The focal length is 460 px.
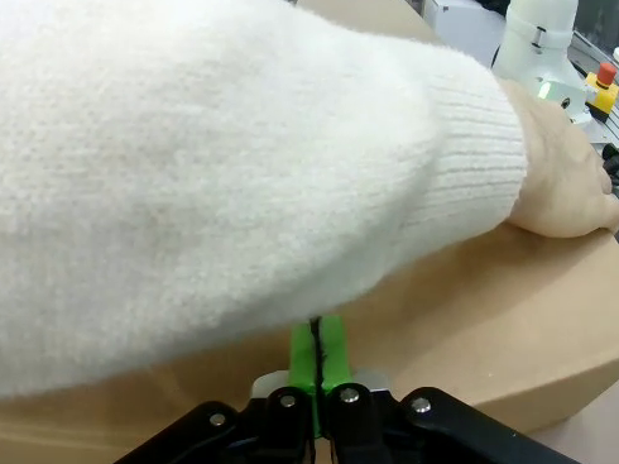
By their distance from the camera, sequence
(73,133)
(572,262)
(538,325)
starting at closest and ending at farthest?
(73,133) → (538,325) → (572,262)

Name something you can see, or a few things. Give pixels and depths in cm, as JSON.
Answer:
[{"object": "box", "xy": [529, 330], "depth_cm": 17.7}, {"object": "white sleeve", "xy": [125, 154], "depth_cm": 7.6}]

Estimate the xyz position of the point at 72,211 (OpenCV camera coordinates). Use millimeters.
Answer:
(-41, -3, 72)

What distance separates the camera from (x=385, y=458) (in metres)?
0.080

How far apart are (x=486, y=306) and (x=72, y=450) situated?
7.05 inches

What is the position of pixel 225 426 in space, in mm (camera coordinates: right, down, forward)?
(-18, 43, 93)

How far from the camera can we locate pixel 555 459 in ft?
0.246

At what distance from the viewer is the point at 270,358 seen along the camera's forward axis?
16.6cm

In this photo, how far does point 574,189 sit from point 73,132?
20.2 centimetres

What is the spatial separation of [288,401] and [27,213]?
0.071 meters

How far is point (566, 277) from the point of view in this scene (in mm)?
195

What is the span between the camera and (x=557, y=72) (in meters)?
0.630

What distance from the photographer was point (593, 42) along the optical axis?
2916 mm

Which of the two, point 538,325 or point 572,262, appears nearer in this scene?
point 538,325

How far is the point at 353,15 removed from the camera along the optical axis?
0.623m

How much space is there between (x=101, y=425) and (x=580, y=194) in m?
0.226

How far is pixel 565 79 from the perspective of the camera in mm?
643

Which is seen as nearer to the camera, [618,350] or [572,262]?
[618,350]
